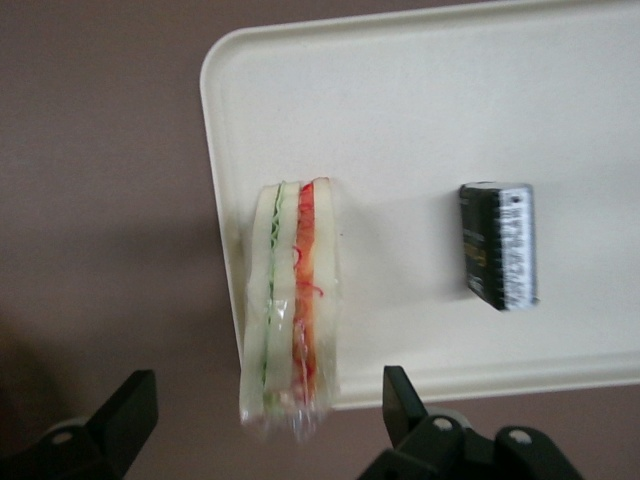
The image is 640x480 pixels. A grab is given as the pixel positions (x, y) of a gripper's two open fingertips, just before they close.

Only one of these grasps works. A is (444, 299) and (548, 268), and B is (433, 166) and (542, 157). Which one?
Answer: A

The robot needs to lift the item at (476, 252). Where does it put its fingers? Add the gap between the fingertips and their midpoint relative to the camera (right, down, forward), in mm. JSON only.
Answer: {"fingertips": [[433, 245], [551, 240]], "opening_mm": 76, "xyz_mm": [111, -2, 252]}

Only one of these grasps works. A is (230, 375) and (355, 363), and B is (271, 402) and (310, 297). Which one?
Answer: A

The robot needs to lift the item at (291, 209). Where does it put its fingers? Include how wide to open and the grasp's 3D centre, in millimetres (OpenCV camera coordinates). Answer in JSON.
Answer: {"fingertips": [[231, 352], [351, 351]], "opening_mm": 64, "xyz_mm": [-17, 56, 205]}

